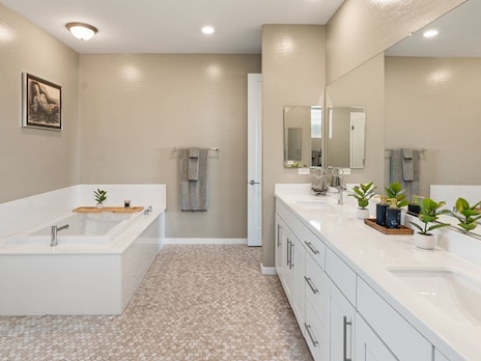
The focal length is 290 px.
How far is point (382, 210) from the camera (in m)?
1.775
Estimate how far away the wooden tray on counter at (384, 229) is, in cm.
164.2
